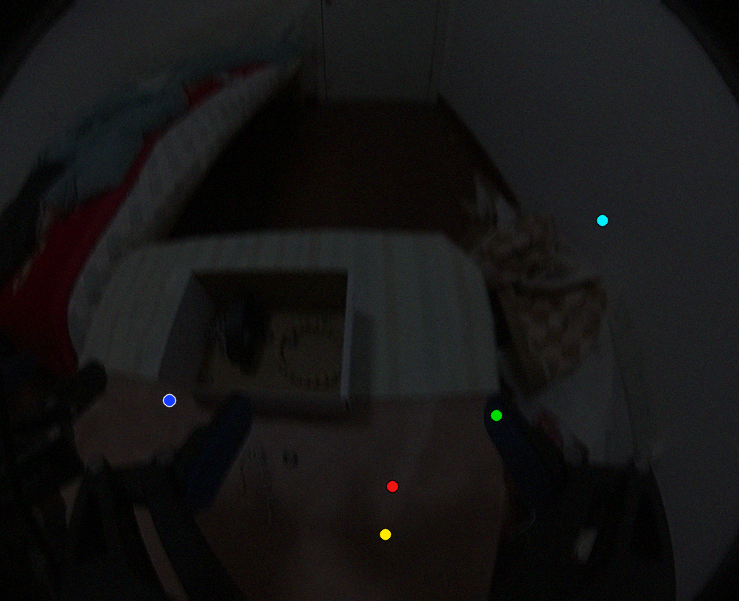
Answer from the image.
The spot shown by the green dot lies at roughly 94 mm from the camera.
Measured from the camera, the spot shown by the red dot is 226 mm away.
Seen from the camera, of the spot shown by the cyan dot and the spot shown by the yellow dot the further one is the spot shown by the cyan dot.
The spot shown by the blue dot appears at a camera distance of 254 mm.
